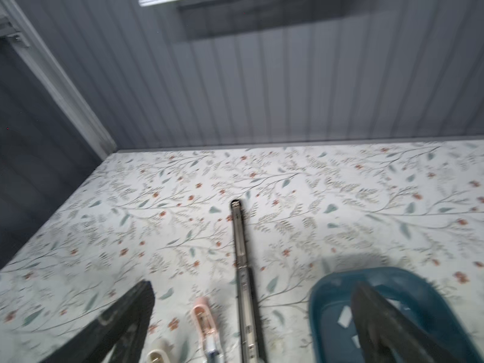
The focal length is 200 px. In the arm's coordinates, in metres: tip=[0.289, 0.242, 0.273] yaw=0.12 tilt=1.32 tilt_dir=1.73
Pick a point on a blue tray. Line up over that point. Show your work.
Blue tray: pixel (325, 301)
Where the gripper would land: below the image
Gap right in the image ≈ 0.072 m
Gap up in the image ≈ 0.074 m
Image right, in the arm's axes = (cos(yaw), sin(yaw)) = (cos(0.12), sin(0.12)) = (0.993, 0.120)
Image up, in the arm's axes = (-sin(yaw), cos(yaw)) = (-0.120, 0.993)
Move = gap right · image right + gap up · image up = 0.072 · (0.993, 0.120) + 0.074 · (-0.120, 0.993) = (0.063, 0.082) m
New position = tip + move = (0.289, 0.242) + (0.063, 0.082) = (0.352, 0.324) m
Length of the move = √(0.063² + 0.082²) = 0.103 m
Already lined up (within 0.02 m)? 0.103 ≥ 0.02, so no
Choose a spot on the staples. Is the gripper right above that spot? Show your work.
Staples: pixel (345, 315)
Where the gripper would land: below the image
Gap right in the image ≈ 0.098 m
Gap up in the image ≈ 0.058 m
Image right, in the arm's axes = (cos(yaw), sin(yaw)) = (cos(0.12), sin(0.12)) = (0.993, 0.120)
Image up, in the arm's axes = (-sin(yaw), cos(yaw)) = (-0.120, 0.993)
Move = gap right · image right + gap up · image up = 0.098 · (0.993, 0.120) + 0.058 · (-0.120, 0.993) = (0.090, 0.069) m
New position = tip + move = (0.289, 0.242) + (0.090, 0.069) = (0.379, 0.311) m
Length of the move = √(0.090² + 0.069²) = 0.113 m
Lined up (within 0.02 m)? 0.113 ≥ 0.02, so no
